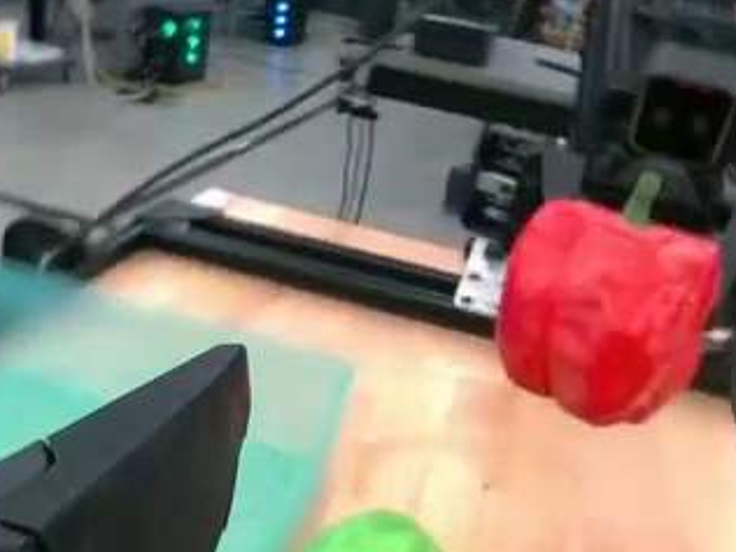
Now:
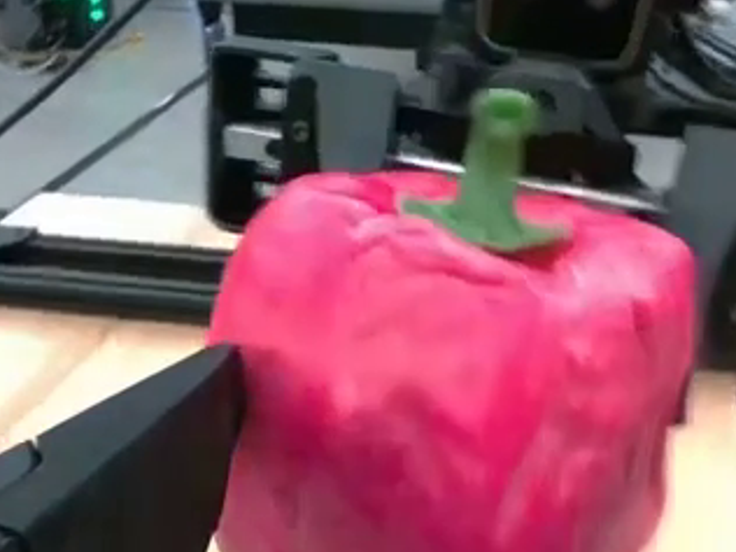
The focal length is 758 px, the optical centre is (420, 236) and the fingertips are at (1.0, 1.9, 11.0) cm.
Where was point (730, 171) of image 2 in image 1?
out of view
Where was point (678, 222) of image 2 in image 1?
[721, 246]
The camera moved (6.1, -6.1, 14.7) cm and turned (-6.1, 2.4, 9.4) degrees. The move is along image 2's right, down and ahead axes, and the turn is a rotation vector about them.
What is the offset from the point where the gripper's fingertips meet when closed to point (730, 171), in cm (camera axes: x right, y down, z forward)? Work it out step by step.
Same point in image 1: out of view, so can't triangulate
Estimated depth ≈ 17.6 cm
Right of the camera = (x − centre x) × depth / focal length = (730 − 420) × 17.6 / 758 = 7.2 cm
Down from the camera = (y − centre y) × depth / focal length = (171 − 236) × 17.6 / 758 = -1.5 cm
Offset = (right, down, depth) − fingertips = (7.2, -1.5, 17.6) − (1.0, 1.9, 11.0) = (6.2, -3.4, 6.6) cm
Between the fingers? no
